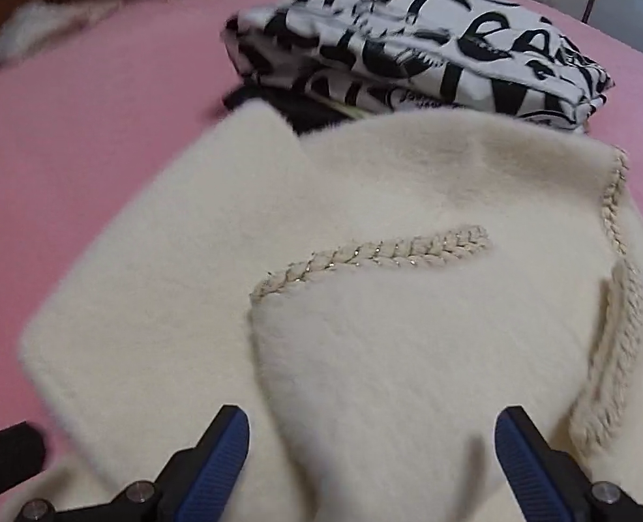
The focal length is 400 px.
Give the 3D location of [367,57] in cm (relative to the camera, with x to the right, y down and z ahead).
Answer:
(2.8, -14.5, 25.6)

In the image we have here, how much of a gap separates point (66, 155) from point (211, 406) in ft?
1.035

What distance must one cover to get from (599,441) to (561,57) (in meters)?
0.351

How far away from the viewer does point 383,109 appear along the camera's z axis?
275 millimetres

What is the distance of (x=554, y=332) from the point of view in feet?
0.522

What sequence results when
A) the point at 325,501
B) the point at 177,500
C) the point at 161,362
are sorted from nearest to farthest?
the point at 177,500 → the point at 325,501 → the point at 161,362

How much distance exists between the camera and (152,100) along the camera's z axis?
383 millimetres

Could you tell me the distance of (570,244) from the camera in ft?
0.725

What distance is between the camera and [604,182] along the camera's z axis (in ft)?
0.741

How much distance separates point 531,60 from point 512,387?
0.932 feet

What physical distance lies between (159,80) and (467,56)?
1.147ft

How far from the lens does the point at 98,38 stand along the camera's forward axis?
1.933 ft

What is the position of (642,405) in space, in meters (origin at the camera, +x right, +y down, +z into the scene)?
(0.171, 0.074, 0.153)

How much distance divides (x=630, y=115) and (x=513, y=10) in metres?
0.260

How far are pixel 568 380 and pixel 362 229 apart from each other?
0.427ft

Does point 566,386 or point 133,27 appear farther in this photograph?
point 133,27

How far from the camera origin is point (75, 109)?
385mm

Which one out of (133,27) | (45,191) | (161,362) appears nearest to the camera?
(161,362)

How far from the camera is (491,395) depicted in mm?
137

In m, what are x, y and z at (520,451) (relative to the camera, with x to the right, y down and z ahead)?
(0.049, 0.047, 0.082)

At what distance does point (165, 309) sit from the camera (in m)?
0.152

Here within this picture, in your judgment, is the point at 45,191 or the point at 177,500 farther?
the point at 45,191
